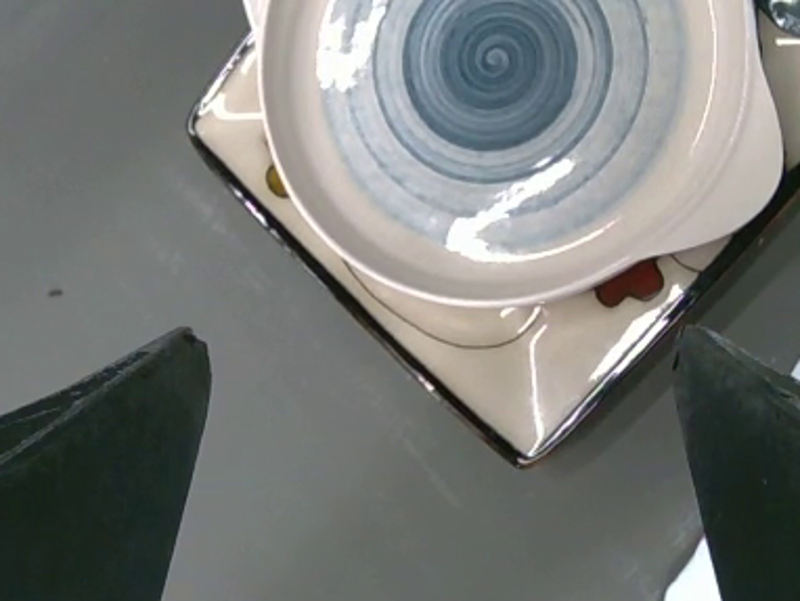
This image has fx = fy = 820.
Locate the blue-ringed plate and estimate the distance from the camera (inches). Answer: (514, 53), 12.2 in
